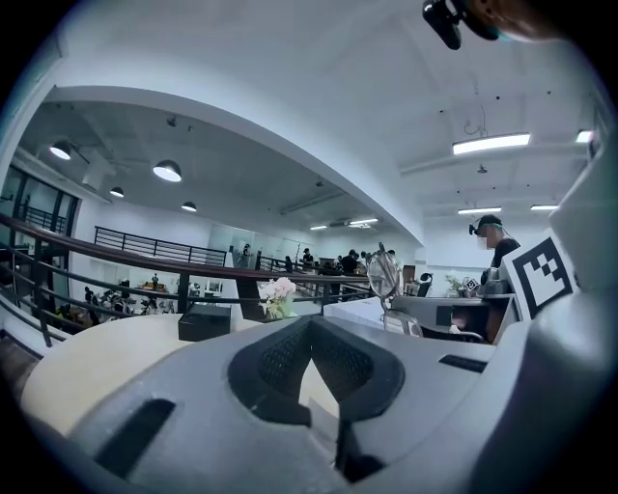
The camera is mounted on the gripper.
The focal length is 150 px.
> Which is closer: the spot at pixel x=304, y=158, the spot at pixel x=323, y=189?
the spot at pixel x=304, y=158
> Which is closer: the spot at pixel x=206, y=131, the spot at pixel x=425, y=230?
the spot at pixel x=206, y=131
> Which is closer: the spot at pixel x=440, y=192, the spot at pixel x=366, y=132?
the spot at pixel x=366, y=132
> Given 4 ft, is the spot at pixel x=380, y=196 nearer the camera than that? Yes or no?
no
